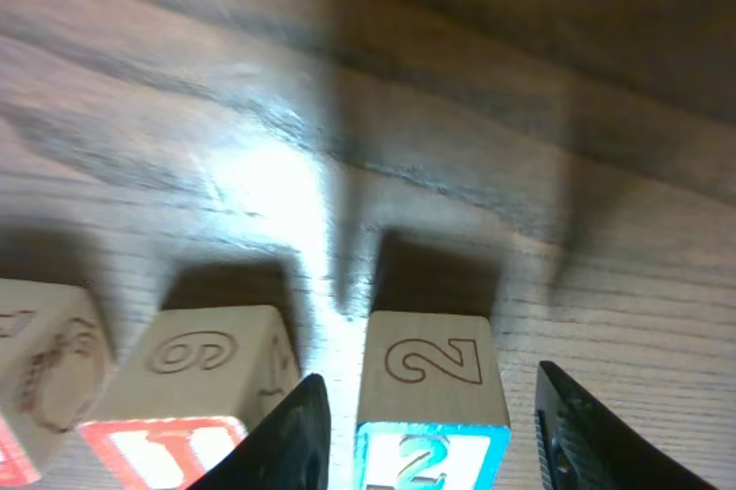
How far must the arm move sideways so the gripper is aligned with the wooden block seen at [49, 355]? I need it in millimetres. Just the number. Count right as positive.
-75

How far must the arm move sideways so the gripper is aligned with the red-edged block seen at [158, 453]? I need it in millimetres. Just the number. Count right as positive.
-50

